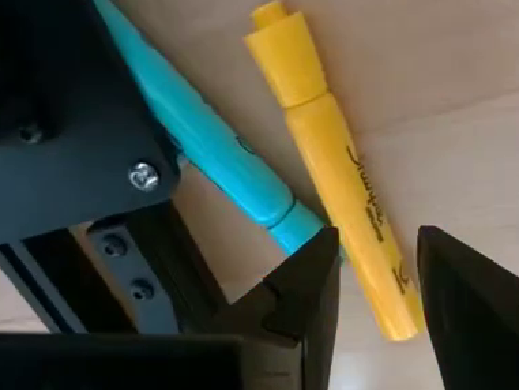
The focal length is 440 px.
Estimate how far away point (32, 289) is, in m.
0.182
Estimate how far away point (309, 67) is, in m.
0.133
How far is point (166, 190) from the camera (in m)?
0.145
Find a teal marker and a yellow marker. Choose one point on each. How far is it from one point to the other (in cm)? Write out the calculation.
Teal marker: at (205, 137), depth ~ 14.8 cm
Yellow marker: at (334, 171), depth ~ 14.1 cm
Offset in the image plane ~ 4.5 cm
Depth offset = 14.8 - 14.1 = 0.7 cm
Straight-line distance = sqrt(offset in the image plane**2 + depth offset**2) = sqrt(4.5**2 + 0.7**2) = 4.6 cm
